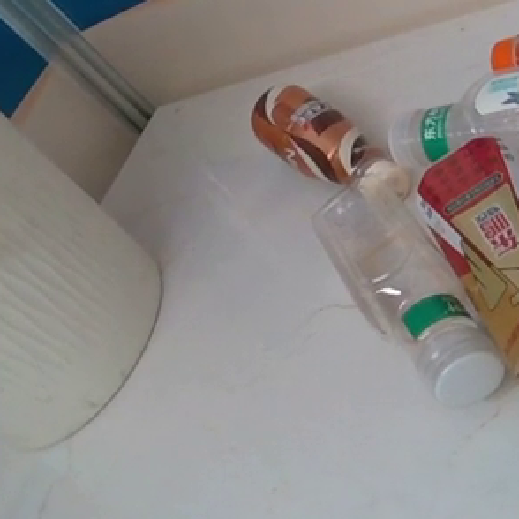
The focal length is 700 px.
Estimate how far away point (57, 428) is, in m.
0.576
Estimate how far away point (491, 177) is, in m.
0.372
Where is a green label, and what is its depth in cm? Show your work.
Location: (436, 308)
Opposite edges: (405, 326), (459, 301)
Span in the image = sqrt((459 - 405)^2 + (326 - 301)^2) = 60 px
True span: about 3.2 cm
Distance from the camera = focal length * true span / span in the image = 700 * 3.2 / 60 = 37.3 cm
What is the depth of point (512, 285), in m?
0.324
